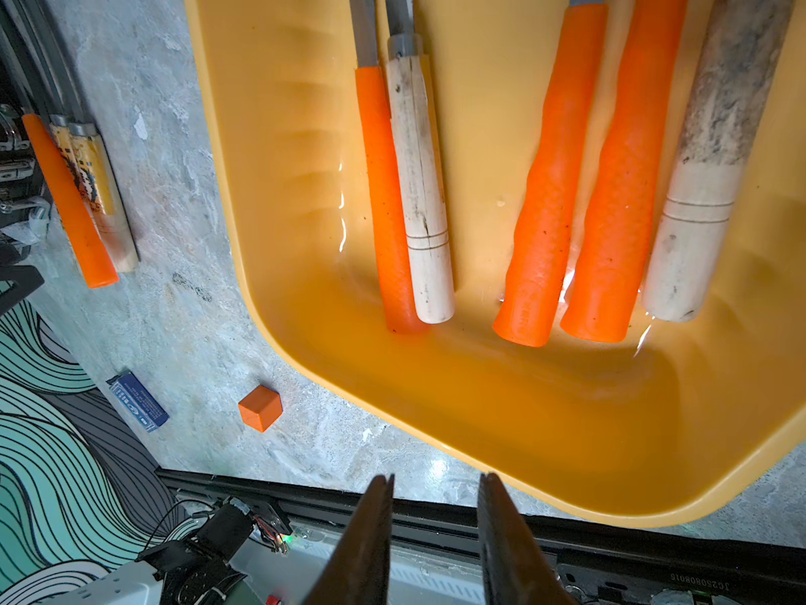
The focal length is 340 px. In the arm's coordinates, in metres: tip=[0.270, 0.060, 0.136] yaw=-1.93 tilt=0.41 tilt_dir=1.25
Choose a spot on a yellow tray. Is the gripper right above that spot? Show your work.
Yellow tray: pixel (564, 445)
Spot straight below the gripper: (510, 308)
Gap right in the picture ≈ 0.038 m
Gap up in the picture ≈ -0.055 m
Picture right, in the arm's axes = (cos(yaw), sin(yaw)) = (cos(-1.93), sin(-1.93)) = (-0.352, -0.936)
Picture up, in the arm's axes = (-sin(yaw), cos(yaw)) = (0.936, -0.352)
Move = gap right × picture right + gap up × picture up = 0.038 × (-0.352, -0.936) + (-0.055) × (0.936, -0.352) = (-0.065, -0.016) m
Target = tip + move = (0.270, 0.060) + (-0.065, -0.016) = (0.205, 0.044) m
Distance to move = √((-0.065)² + (-0.016)²) = 0.067 m
Lined up (within 0.02 m)? 0.067 ≥ 0.02, so no
